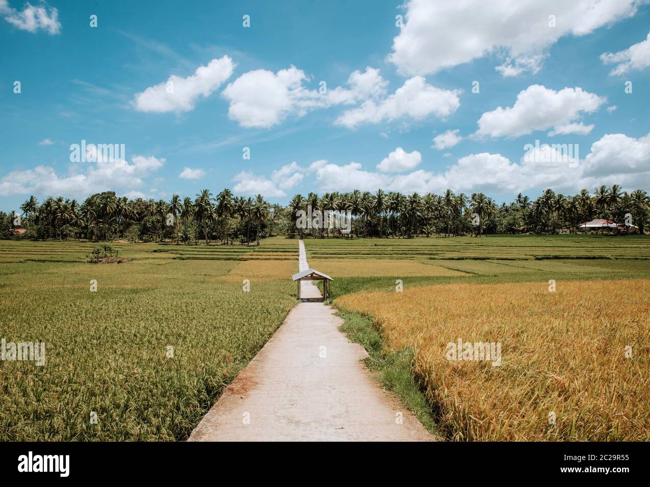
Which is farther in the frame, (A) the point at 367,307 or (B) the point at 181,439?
(A) the point at 367,307

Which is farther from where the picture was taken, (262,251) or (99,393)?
(262,251)

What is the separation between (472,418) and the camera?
520cm

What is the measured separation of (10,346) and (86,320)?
3.72 meters

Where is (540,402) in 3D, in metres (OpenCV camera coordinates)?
(3.74, 2.77, 5.75)

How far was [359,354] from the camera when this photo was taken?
10511mm

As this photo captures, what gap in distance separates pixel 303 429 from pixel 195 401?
7.58ft

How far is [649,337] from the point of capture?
1021 centimetres

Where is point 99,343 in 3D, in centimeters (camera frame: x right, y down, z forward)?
(-729, 325, 1063)

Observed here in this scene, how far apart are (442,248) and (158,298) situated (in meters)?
58.0

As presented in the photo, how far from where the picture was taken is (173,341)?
1068cm

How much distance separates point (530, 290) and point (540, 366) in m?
15.5

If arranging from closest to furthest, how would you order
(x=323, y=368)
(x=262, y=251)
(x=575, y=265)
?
(x=323, y=368) → (x=575, y=265) → (x=262, y=251)

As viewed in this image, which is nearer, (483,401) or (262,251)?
(483,401)

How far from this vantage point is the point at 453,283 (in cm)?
2700

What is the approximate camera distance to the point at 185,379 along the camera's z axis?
7.40m

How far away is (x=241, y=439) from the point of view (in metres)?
5.60

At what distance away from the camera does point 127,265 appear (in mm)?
43370

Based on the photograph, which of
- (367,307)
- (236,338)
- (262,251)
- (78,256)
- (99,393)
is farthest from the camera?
(262,251)

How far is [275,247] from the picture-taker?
230ft

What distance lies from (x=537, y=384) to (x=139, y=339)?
1132 cm

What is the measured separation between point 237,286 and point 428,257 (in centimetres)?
3664

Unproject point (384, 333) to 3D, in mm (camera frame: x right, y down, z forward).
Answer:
(2056, 3120, 11469)
